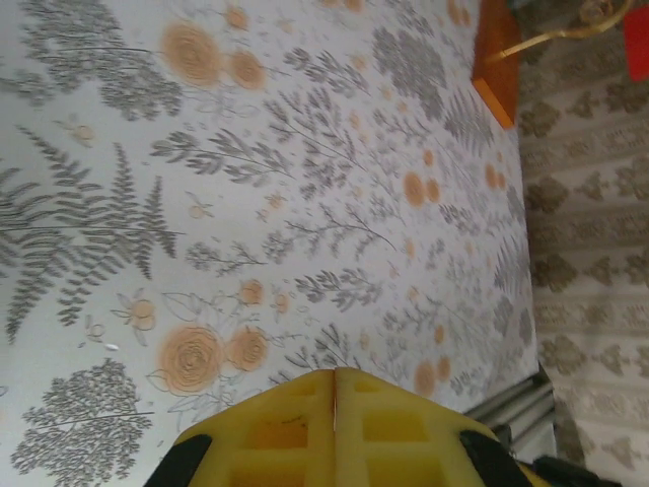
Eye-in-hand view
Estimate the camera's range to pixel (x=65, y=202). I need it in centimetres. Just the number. 19.9
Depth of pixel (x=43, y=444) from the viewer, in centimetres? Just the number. 18.3
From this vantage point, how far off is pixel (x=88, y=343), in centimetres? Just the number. 20.0
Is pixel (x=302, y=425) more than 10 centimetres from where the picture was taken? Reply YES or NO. NO
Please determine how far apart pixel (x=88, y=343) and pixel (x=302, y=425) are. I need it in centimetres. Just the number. 17.5
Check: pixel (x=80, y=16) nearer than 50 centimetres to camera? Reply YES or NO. YES
